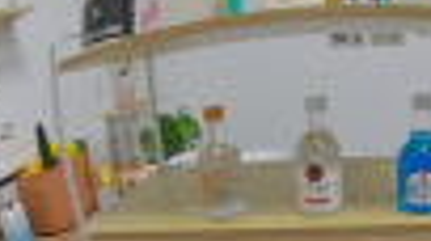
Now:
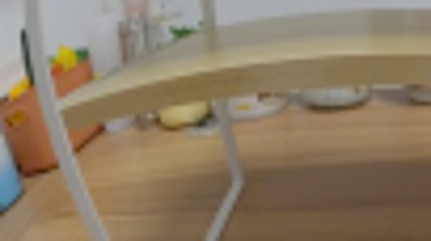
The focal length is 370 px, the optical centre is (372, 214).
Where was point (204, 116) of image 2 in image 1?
hidden
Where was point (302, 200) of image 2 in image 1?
out of view
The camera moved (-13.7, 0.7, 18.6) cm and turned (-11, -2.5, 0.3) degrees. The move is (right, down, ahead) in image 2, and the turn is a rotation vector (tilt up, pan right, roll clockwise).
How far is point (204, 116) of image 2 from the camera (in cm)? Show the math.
Match in image 1: hidden, so can't triangulate
Estimated depth ≈ 52.4 cm
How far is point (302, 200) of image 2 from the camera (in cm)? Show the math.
Match in image 1: out of view, so can't triangulate
Estimated depth ≈ 33.0 cm
